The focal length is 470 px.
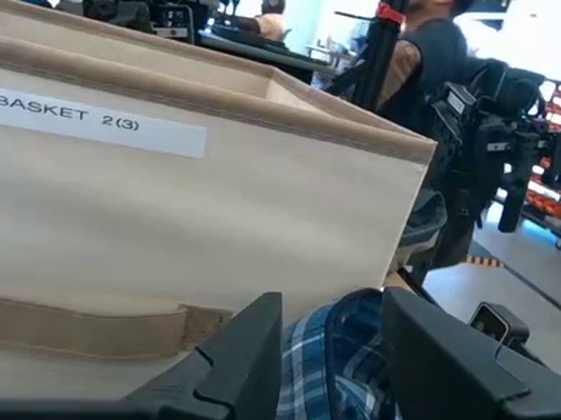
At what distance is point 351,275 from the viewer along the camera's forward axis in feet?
0.752

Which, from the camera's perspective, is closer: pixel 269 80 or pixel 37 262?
pixel 37 262

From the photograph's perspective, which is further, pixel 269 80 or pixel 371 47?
pixel 371 47

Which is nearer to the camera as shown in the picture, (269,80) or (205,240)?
(205,240)

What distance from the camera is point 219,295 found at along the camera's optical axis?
0.219 m

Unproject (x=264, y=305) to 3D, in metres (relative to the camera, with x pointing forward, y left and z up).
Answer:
(0.095, 0.003, -0.020)

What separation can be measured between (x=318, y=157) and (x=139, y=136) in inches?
2.90

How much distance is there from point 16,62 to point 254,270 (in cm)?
12.4

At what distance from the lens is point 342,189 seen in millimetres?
209

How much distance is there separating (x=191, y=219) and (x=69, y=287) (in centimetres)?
6.2

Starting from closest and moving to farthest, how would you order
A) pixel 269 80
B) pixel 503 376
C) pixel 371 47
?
pixel 503 376 < pixel 269 80 < pixel 371 47

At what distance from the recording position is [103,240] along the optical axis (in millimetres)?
197

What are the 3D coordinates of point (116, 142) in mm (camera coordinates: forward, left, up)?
(181, 63, 26)

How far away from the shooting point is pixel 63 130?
0.575 feet

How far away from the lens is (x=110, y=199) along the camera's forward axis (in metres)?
0.190

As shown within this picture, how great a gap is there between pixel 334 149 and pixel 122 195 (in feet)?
0.296

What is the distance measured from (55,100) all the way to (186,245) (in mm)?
77

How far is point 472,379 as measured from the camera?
64mm

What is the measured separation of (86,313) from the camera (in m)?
0.209

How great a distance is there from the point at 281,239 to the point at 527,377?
0.154 metres

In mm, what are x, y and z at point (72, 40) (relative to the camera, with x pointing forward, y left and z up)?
(397, 175, 142)

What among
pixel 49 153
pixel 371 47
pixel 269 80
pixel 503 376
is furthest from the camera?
pixel 371 47

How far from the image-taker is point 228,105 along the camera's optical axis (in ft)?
0.600
